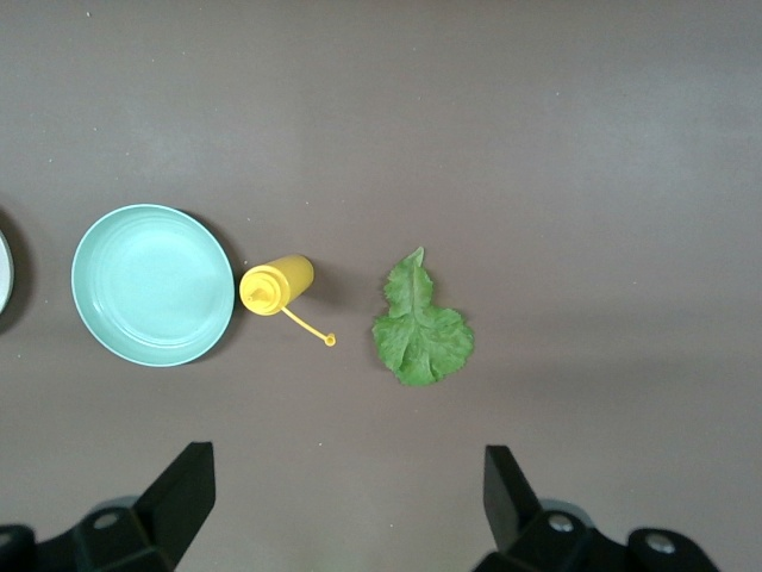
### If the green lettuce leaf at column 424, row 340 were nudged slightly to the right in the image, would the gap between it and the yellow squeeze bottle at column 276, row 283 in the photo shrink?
no

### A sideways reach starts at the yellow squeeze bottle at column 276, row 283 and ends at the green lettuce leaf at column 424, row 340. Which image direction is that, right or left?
right

